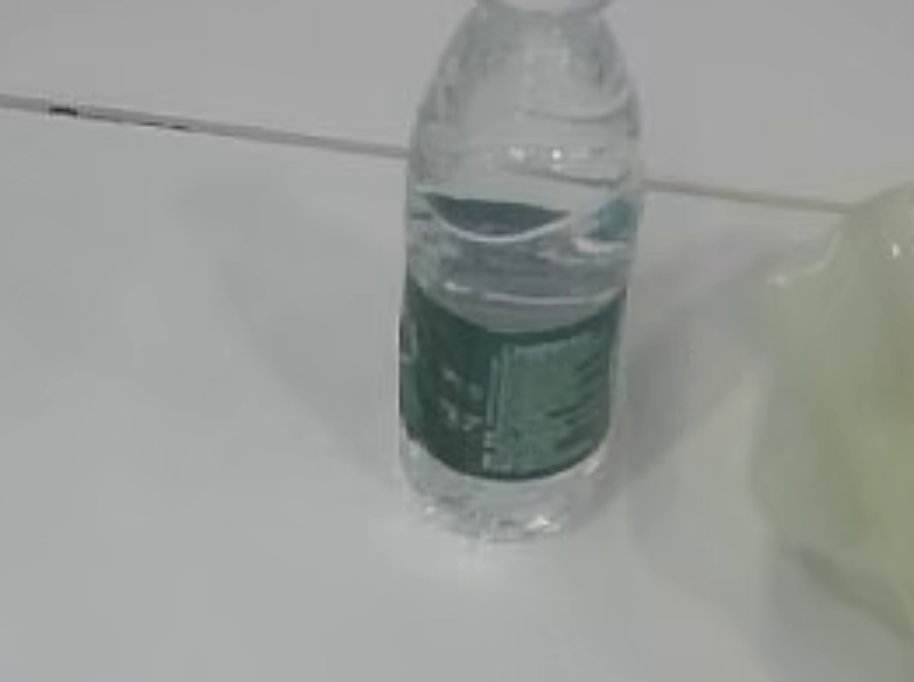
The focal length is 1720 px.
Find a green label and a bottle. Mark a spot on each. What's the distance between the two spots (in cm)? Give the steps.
Green label: at (509, 407), depth ≈ 42.8 cm
Bottle: at (523, 197), depth ≈ 39.2 cm
Offset in the image plane ≈ 4.7 cm
Depth offset = 42.8 - 39.2 = 3.6 cm
Straight-line distance = sqrt(offset in the image plane^2 + depth offset^2) = sqrt(4.7^2 + 3.6^2) = 5.9 cm
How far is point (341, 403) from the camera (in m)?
0.504
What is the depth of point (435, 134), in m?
0.394
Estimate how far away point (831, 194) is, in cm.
59.9
